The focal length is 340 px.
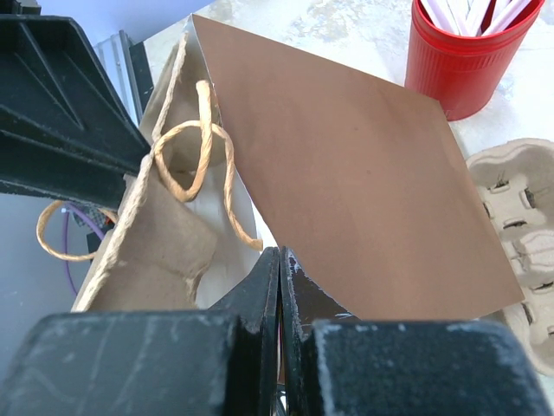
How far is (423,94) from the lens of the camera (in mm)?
388

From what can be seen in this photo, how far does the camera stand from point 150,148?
17.0cm

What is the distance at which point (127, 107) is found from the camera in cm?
57.0

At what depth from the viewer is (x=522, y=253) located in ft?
1.025

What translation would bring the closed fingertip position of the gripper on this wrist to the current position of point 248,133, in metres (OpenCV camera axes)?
(-0.018, -0.061, 0.033)

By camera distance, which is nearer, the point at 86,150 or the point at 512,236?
the point at 86,150

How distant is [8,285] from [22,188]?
53.8 centimetres

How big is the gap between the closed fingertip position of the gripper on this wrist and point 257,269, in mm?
37

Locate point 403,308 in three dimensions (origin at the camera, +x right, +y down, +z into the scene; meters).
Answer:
(0.073, 0.059, 0.208)

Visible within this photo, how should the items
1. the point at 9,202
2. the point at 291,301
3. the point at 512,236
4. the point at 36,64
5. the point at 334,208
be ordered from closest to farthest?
the point at 291,301 < the point at 36,64 < the point at 334,208 < the point at 512,236 < the point at 9,202

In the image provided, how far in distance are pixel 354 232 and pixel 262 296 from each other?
125 mm

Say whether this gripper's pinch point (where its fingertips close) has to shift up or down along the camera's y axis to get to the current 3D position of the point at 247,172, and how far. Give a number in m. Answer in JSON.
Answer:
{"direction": "up", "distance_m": 0.039}

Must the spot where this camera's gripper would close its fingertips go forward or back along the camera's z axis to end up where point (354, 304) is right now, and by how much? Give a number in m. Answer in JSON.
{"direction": "forward", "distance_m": 0.035}

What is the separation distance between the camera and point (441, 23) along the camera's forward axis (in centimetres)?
32.2

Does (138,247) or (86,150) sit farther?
(86,150)

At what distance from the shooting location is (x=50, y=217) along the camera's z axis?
0.566m

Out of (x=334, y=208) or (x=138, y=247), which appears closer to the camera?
(x=138, y=247)

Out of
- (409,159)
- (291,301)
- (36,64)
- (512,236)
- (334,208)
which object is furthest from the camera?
(512,236)

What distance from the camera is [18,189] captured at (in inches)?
6.54

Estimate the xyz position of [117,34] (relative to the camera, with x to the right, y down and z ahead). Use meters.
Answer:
(-0.305, -0.327, 0.615)

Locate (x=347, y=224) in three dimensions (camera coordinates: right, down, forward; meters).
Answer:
(0.038, 0.007, 0.203)

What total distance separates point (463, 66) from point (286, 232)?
27.1cm

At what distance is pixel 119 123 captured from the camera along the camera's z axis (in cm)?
16.6

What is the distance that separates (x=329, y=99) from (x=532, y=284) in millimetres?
276

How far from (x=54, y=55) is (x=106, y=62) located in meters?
0.537

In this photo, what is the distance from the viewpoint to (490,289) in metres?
0.282

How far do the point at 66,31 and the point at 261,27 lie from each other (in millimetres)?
434
